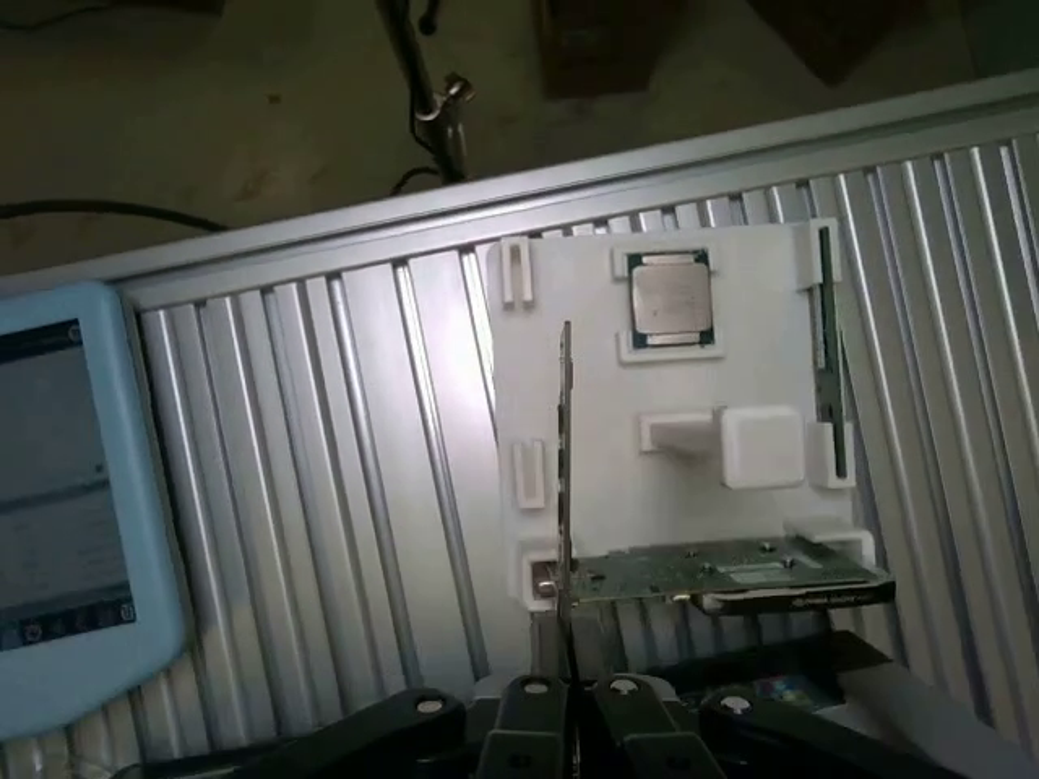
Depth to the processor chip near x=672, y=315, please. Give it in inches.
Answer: 13.8 inches.
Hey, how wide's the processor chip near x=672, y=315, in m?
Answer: 0.043 metres.
